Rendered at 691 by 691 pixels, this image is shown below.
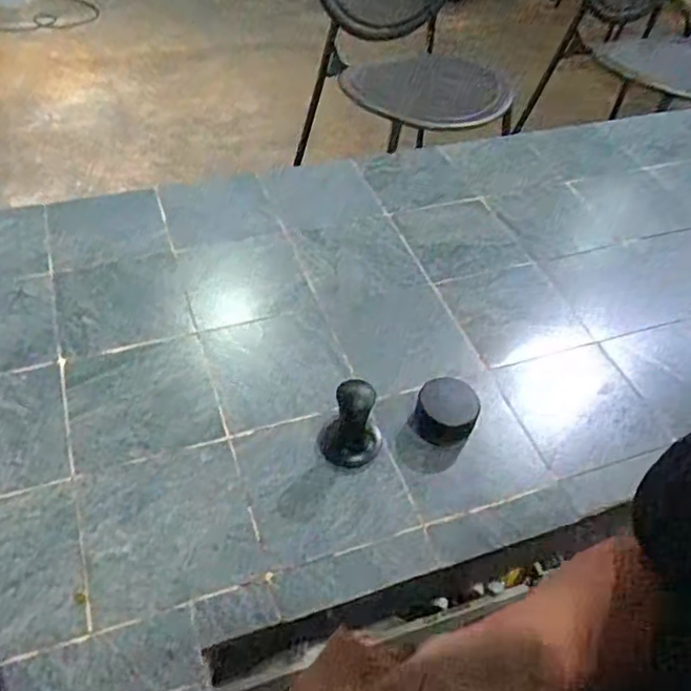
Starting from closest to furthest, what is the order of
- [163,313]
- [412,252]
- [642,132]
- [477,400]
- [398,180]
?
[477,400] < [163,313] < [412,252] < [398,180] < [642,132]

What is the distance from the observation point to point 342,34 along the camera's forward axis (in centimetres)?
178.9

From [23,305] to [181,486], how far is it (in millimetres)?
326

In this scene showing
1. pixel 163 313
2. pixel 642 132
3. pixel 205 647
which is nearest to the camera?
pixel 205 647

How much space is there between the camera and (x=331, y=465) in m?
0.658

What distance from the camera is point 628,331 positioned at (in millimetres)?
823

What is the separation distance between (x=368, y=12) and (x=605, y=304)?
4.314 feet

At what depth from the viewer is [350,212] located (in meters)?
0.940

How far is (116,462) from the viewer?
64.3 cm

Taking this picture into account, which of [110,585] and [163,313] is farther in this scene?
[163,313]

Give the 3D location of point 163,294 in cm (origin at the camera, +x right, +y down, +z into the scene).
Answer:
(-22.2, -6.2, 79.9)

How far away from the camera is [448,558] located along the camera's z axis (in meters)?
0.602

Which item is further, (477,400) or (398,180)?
(398,180)

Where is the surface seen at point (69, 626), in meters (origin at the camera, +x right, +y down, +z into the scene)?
(-0.225, 0.229, 0.536)

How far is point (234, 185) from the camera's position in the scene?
38.34 inches

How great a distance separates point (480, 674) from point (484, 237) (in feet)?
2.273

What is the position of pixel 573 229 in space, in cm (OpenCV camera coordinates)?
(33.6, -17.1, 96.7)

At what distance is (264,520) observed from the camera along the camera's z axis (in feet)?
2.003

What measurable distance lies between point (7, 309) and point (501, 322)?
0.592 meters

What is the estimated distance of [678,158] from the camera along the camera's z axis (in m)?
1.101

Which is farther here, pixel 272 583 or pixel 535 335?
pixel 535 335

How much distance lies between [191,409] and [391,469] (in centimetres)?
21.8

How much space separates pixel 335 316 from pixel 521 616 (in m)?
0.467
